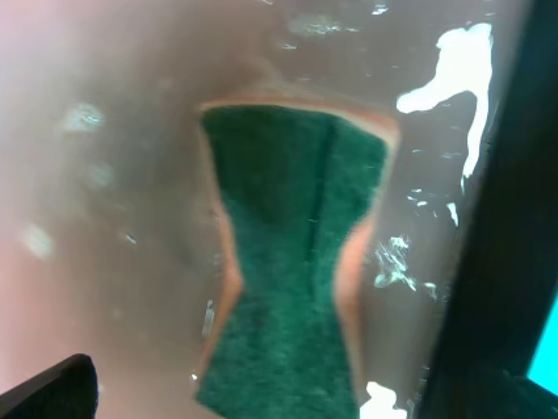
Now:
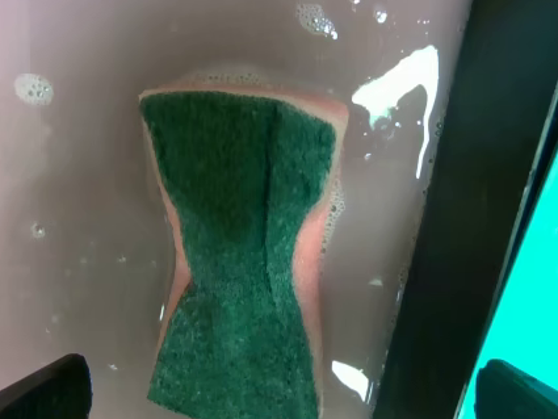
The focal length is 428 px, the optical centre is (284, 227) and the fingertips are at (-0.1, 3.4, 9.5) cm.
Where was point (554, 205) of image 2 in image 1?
out of view
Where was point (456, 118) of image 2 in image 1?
[508, 133]
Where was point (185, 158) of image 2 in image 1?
[242, 170]
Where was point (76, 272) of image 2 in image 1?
[131, 276]
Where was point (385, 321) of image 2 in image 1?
[430, 335]
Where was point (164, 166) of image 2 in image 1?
[221, 177]
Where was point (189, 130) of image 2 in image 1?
[247, 143]
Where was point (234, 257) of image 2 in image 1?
[283, 267]
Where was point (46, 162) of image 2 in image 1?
[106, 171]
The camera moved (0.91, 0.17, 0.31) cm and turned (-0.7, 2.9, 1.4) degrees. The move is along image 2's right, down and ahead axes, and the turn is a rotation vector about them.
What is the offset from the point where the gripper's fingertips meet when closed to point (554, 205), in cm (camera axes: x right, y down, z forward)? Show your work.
In image 1: out of view, so can't triangulate
Depth ≈ 13.0 cm
Right of the camera = (x - centre x) × depth / focal length = (554 - 284) × 13.0 / 428 = 8.2 cm
Down from the camera = (y - centre y) × depth / focal length = (205 - 227) × 13.0 / 428 = -0.7 cm
Offset = (right, down, depth) - fingertips = (8.2, -0.7, 13.0) - (-0.1, 3.4, 9.5) = (8.3, -4.1, 3.5) cm
Between the fingers? no
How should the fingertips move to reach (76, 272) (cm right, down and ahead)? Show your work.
In image 1: (131, 276)
Lens distortion: small
Without the rotation = (131, 276) rotated by (0.7, -2.9, -1.4) degrees = (108, 276)
Disparity in x = 108 - 76 = 32 px
Pixels from centre = 108 - 284 = -176 px
Depth = (focal length × move right - pixels from centre × move ahead) / disparity = (428 × 0.91 - (-176) × 0.31) / 32 = (389.48 - (-54.56)) / 32 = 444.04 / 32 = 13.9 cm
Right of the camera = (x - centre x) × depth / focal length = (76 - 284) × 13.9 / 428 = -6.8 cm
Down from the camera = (y - centre y) × depth / focal length = (272 - 227) × 13.9 / 428 = 1.5 cm
Offset = (right, down, depth) - fingertips = (-6.8, 1.5, 13.9) - (-0.1, 3.4, 9.5) = (-6.7, -1.9, 4.4) cm
Between the fingers? no
